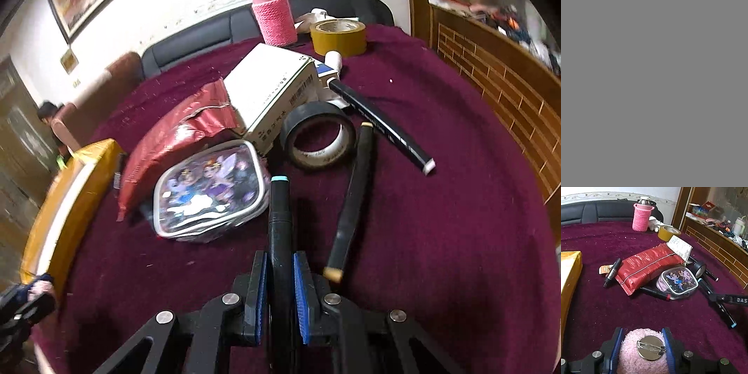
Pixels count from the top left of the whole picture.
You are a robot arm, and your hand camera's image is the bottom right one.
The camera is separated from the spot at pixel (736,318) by 27.8 centimetres.
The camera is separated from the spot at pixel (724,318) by 26.3 centimetres.
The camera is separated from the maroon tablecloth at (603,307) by 20.6 centimetres.
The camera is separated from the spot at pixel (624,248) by 41.3 centimetres.
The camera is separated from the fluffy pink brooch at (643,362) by 7.7 centimetres.
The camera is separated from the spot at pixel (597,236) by 45.9 centimetres.
